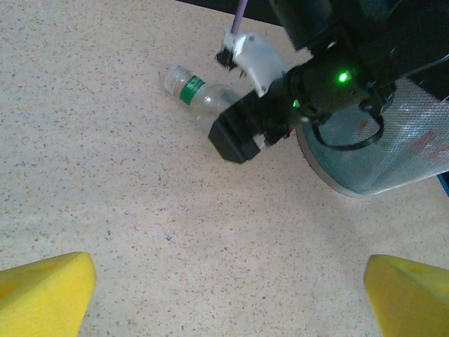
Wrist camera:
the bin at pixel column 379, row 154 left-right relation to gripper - Right.
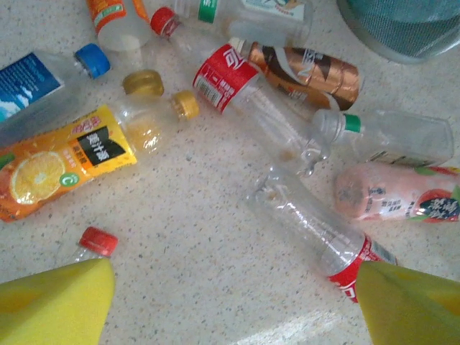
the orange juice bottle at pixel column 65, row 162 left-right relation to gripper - Left.
